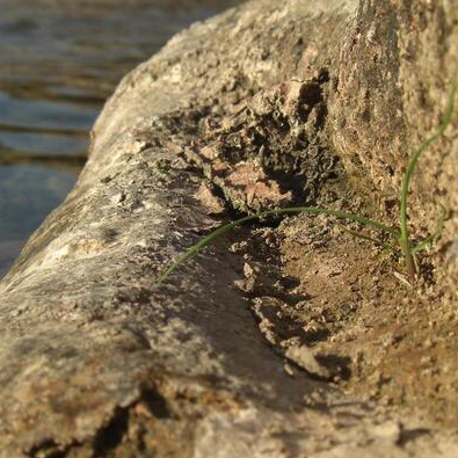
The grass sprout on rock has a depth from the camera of 34.4 cm.
